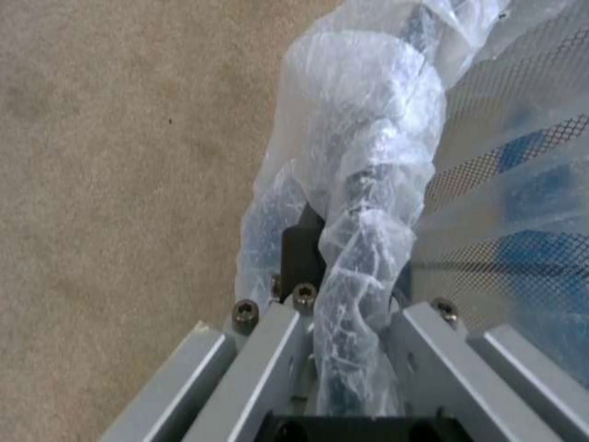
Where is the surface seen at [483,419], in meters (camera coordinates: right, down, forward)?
(0.039, 0.030, 0.061)

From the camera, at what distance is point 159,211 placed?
384 mm

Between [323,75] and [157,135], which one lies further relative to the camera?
[157,135]

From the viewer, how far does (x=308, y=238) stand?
4.90 inches

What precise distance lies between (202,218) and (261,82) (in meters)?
0.163

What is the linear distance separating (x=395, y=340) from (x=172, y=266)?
34.4cm

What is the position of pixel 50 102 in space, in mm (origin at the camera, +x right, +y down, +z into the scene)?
(-304, -115, 372)

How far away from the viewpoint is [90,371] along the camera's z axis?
0.355 metres

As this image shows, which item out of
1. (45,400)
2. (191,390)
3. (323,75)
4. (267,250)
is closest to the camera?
(191,390)

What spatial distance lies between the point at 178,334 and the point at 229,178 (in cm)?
16.4

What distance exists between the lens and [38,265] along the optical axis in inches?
13.94

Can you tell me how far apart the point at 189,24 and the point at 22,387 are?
1.281 feet

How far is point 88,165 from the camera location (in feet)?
1.223

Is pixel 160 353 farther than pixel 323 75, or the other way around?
pixel 160 353

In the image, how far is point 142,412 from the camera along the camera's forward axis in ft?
0.211

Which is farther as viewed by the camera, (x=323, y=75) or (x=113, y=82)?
(x=113, y=82)

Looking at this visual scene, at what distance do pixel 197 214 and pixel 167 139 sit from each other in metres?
0.083

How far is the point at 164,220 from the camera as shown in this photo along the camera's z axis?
0.385 metres

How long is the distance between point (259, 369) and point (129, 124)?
0.392 m

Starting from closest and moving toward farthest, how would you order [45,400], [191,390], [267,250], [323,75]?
[191,390] → [323,75] → [267,250] → [45,400]

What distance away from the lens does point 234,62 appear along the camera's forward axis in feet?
1.358

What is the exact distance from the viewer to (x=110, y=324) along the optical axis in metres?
0.364

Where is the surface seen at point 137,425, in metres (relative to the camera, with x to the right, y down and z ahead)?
(-0.032, 0.031, 0.062)
